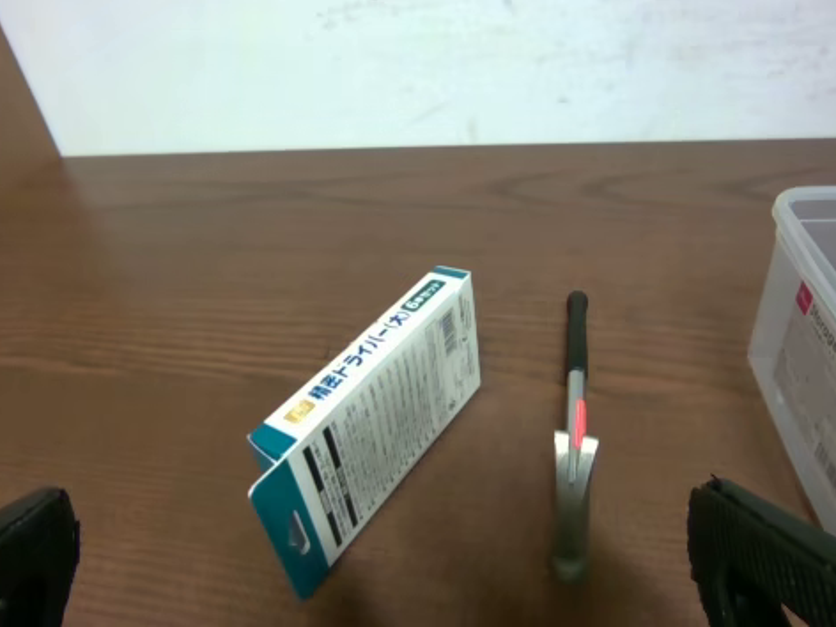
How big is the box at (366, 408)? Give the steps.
Physical span ≈ 14.5 cm
Opposite edges: (267, 531), (470, 280)
Apparent span = √((470 - 267)² + (531 - 280)²) = 323 px
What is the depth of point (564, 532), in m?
0.240
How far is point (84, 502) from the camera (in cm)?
29.2
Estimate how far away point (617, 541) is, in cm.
25.0
